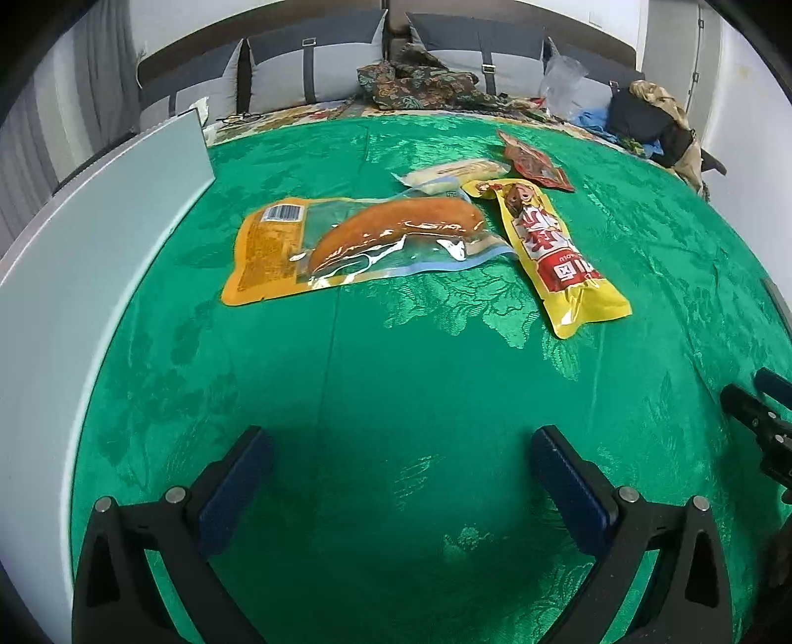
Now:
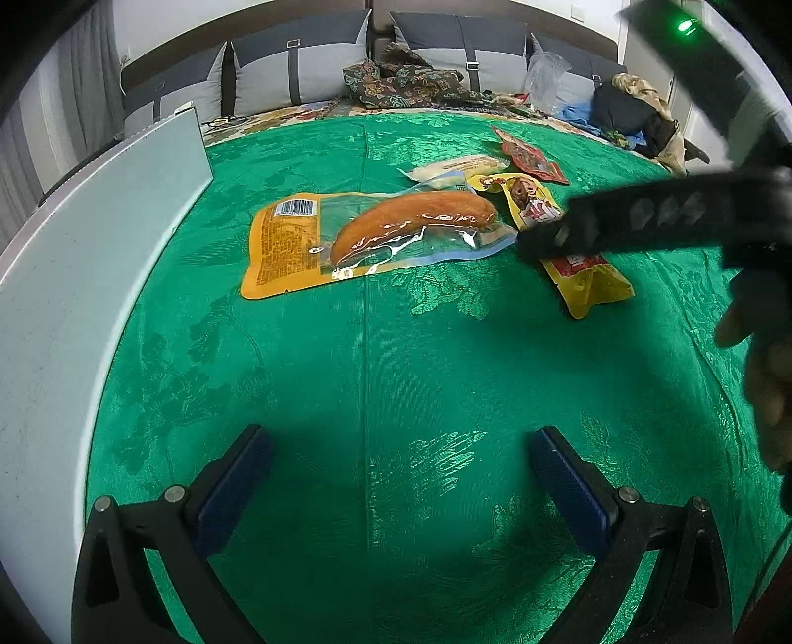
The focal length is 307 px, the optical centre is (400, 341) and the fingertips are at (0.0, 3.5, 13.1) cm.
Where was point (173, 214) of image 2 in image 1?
[173, 214]
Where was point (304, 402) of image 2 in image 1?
[267, 409]
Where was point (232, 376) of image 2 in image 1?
[205, 381]
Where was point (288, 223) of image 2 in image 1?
[272, 229]
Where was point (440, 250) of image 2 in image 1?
[420, 261]
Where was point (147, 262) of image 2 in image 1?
[143, 262]
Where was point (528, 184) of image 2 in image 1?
[524, 190]
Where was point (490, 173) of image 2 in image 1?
[489, 178]
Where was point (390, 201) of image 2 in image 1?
[376, 207]
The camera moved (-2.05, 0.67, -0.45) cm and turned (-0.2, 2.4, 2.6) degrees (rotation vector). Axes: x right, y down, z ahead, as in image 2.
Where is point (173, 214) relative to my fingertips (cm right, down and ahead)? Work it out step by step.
In image 1: (173, 214)
Lens distortion: too large to triangulate
Depth ≈ 20.4 cm
Right of the camera ≈ -20.5 cm
Down from the camera ≈ -11.5 cm
Offset = (right, down, depth) − fingertips = (-20.5, -11.5, 20.4) − (0.0, 3.5, 13.1) = (-20.5, -15.0, 7.3) cm
Between the fingers? no
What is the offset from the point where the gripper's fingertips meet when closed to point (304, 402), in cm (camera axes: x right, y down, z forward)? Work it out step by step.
In image 1: (267, 409)
Lens distortion: too large to triangulate
Depth ≈ 12.1 cm
Right of the camera ≈ -4.0 cm
Down from the camera ≈ 2.5 cm
Offset = (right, down, depth) − fingertips = (-4.0, 2.5, 12.1) − (0.0, 3.5, 13.1) = (-4.0, -1.0, -1.0) cm
Between the fingers? maybe
